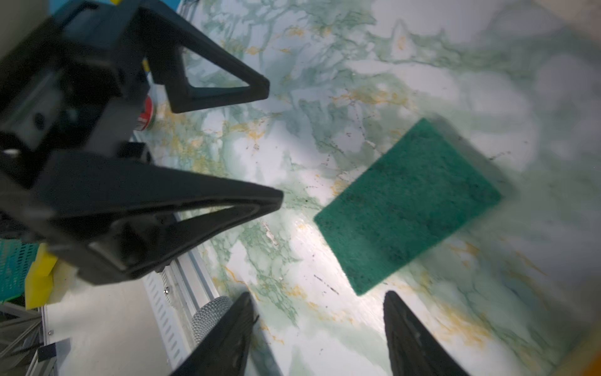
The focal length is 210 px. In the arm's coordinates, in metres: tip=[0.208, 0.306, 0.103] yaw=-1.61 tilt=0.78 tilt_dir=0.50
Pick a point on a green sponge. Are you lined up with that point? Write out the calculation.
Green sponge: at (420, 192)
Going straight down, the gripper lands at: (360, 269)
Error right in the picture ≈ 0.045 m
Error up in the picture ≈ 0.053 m
Picture right, in the arm's axes = (cos(yaw), sin(yaw)) = (cos(-1.61), sin(-1.61)) = (-0.039, -0.999)
Picture up, in the arm's axes = (-sin(yaw), cos(yaw)) = (0.999, -0.039)
Move = error right × picture right + error up × picture up = 0.045 × (-0.039, -0.999) + 0.053 × (0.999, -0.039) = (0.051, -0.047) m
Target = tip + move = (0.208, 0.306) + (0.051, -0.047) = (0.259, 0.259) m
Distance to move = √(0.051² + (-0.047)²) = 0.069 m
Lined up (within 0.02 m)? 0.069 ≥ 0.02, so no
